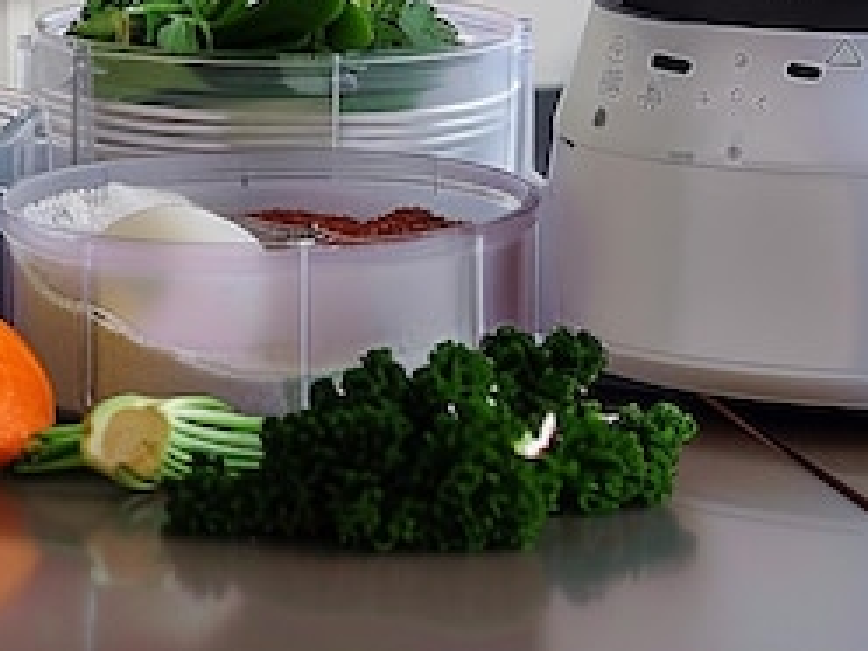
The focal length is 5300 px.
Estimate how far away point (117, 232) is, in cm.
142.9
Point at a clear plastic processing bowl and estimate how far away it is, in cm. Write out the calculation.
Location: (264, 285)
Opposite edges: (12, 299), (537, 243)
Size in pixels = √((537 - 12)² + (299 - 243)²) = 528 px
Real size ≈ 14.2 cm
Depth = focal length · real size / size in pixels = 5300 · 14.2 / 528 = 142.5 cm
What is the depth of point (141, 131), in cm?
153.2
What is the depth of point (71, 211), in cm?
146.9
